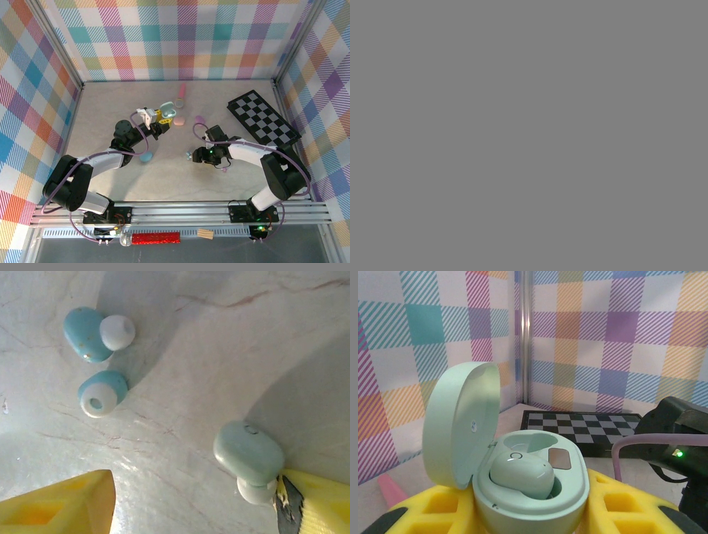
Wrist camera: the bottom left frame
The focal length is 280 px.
### Exercise: find the lateral displacement from the fingertips to the loose mint earbud at x=248, y=454.
1.6 centimetres to the right

### Find the depth of the loose mint earbud at x=248, y=454.
Approx. 8.5 centimetres

### In its own camera frame, must the tool tip rise or drop to point straight at the loose mint earbud at x=248, y=454?
Up

